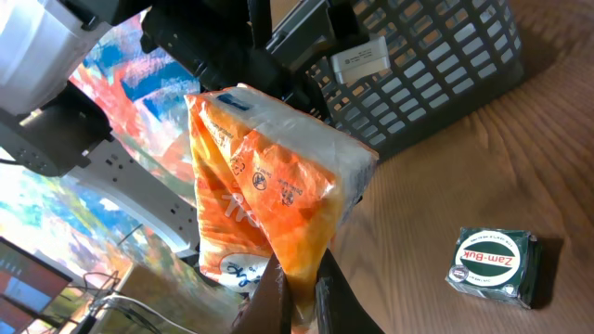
[INFO] depth reading for the surface at (x=167, y=204): 426 millimetres
[INFO] depth reading for the surface at (x=518, y=274): 252 millimetres
[INFO] depth reading for the surface at (x=170, y=294): 1502 millimetres
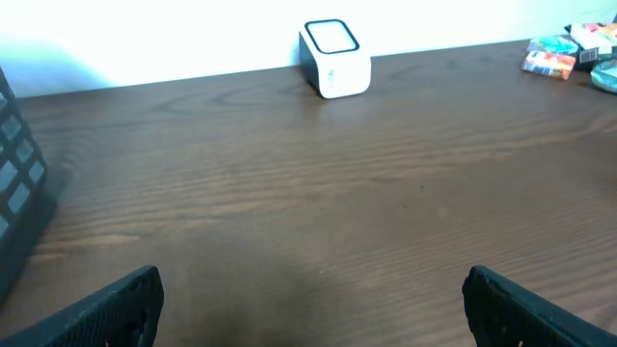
[INFO] depth reading for the surface at (x=273, y=226): 303 millimetres
[INFO] depth reading for the surface at (x=477, y=331): 88 millimetres
[INFO] depth reading for the surface at (x=523, y=111): 476 millimetres
